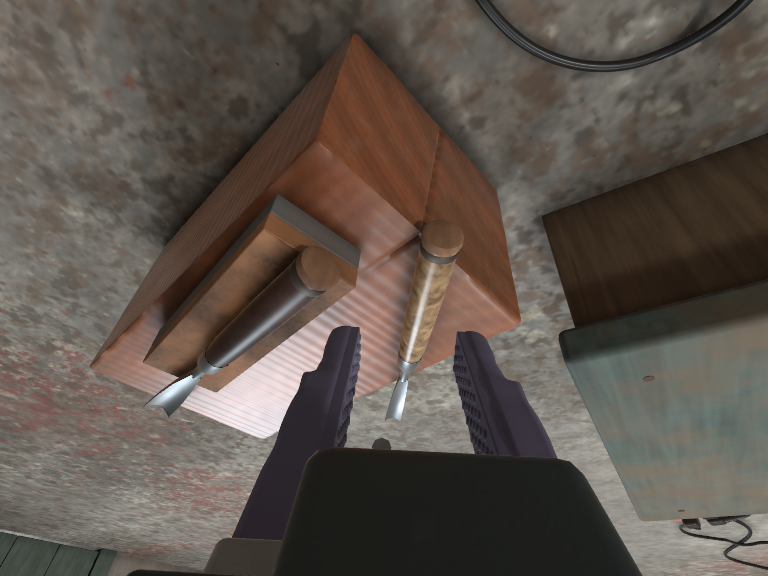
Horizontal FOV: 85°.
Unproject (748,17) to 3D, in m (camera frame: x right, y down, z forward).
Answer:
(0.215, -0.159, 0.248)

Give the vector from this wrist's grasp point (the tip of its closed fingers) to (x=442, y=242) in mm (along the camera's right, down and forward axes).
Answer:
(16, -44, 18)

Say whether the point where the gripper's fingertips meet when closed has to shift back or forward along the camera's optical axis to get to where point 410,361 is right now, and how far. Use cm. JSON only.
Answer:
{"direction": "forward", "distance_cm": 9.3}

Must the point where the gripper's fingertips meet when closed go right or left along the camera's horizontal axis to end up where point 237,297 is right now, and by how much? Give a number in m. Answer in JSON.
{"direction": "left", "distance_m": 0.082}

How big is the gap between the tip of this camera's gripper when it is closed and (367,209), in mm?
69

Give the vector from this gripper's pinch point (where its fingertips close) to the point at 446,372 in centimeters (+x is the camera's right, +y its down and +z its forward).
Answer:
(7.3, 8.7, 38.6)

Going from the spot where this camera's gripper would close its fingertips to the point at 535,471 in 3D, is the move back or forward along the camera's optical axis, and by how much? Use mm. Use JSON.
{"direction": "back", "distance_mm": 122}

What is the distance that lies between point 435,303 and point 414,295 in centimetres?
1.1

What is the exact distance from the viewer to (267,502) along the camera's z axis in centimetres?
8.0

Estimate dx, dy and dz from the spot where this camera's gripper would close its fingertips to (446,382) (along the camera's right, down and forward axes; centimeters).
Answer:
(7.6, 10.4, 40.4)

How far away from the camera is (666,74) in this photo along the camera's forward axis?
27.3 centimetres

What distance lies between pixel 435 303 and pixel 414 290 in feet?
0.042

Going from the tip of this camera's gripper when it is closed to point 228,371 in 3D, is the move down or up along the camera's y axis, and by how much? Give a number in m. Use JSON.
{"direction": "down", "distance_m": 0.028}

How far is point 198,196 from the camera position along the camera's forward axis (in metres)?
0.370

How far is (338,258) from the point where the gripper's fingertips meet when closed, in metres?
0.058

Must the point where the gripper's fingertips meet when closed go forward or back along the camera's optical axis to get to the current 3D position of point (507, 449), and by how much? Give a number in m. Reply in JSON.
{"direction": "back", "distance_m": 0.069}

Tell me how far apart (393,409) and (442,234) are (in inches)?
7.27

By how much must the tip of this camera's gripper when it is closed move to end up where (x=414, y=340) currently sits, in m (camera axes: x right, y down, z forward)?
(0.008, 0.006, 0.074)

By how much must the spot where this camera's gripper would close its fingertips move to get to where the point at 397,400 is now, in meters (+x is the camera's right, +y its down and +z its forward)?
(0.001, 0.061, 0.149)

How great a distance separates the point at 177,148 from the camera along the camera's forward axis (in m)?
0.336
